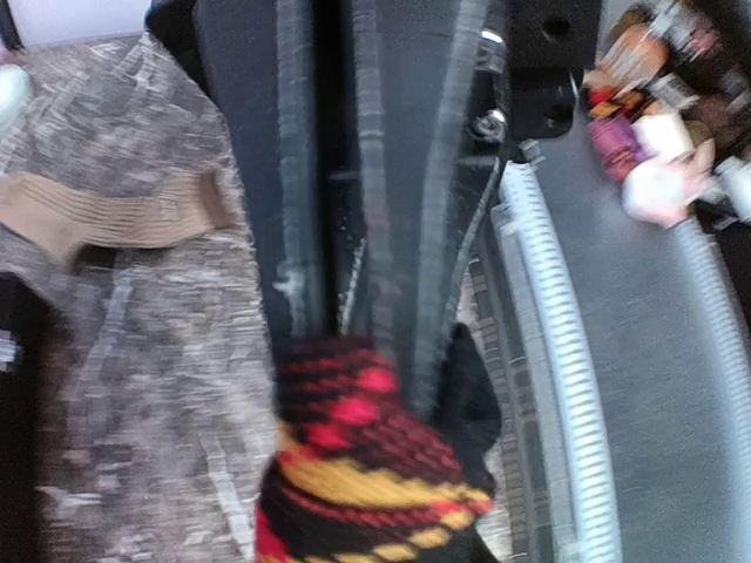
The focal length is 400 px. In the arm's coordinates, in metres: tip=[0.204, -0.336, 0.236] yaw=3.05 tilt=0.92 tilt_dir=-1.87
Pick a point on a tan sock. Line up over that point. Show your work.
Tan sock: pixel (63, 219)
Where the gripper would land: (299, 482)
Offset right in the picture ≈ -0.262 m
Offset up in the picture ≈ 0.218 m
Picture right, in the arm's axes = (cos(yaw), sin(yaw)) = (cos(3.05), sin(3.05)) = (-0.996, 0.091)
Picture up, in the arm's axes = (-sin(yaw), cos(yaw)) = (-0.091, -0.996)
Move = offset right × picture right + offset up × picture up = -0.262 × (-0.996, 0.091) + 0.218 × (-0.091, -0.996) = (0.241, -0.241) m
Goal = tip + move = (0.204, -0.336) + (0.241, -0.241) = (0.445, -0.577) m
Distance to move = √(0.241² + (-0.241)²) = 0.341 m
Lined up before the move (within 0.02 m)? 0.341 ≥ 0.02, so no
